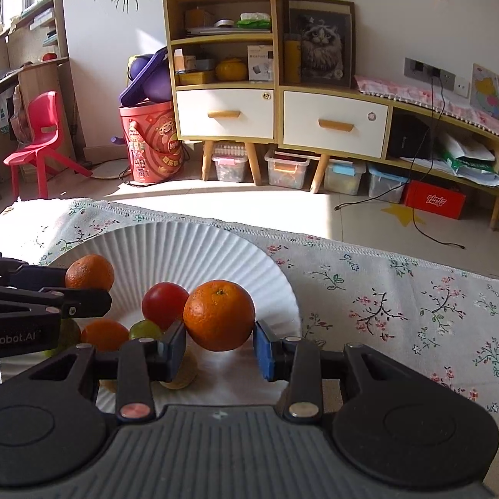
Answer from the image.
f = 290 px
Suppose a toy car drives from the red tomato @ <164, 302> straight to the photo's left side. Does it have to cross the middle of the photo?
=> no
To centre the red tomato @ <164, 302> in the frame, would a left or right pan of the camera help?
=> left
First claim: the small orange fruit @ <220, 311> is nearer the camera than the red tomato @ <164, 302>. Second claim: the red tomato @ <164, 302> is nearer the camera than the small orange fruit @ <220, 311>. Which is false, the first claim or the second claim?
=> the second claim
